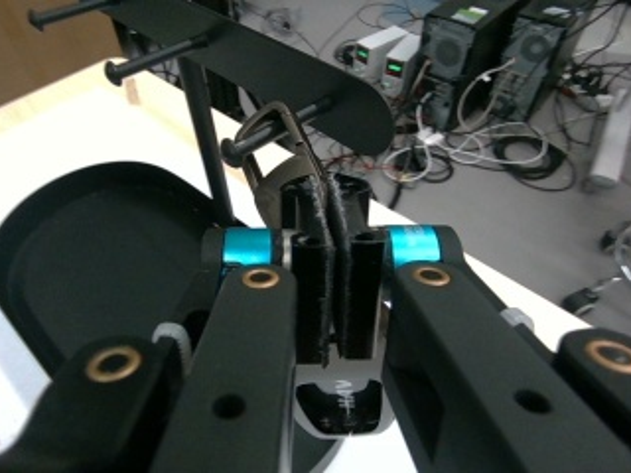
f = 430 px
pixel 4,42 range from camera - 1422 mm
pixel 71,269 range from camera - 312 mm
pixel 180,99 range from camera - 487 mm
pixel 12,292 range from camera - 293 mm
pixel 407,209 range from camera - 1248 mm
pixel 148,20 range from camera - 183 mm
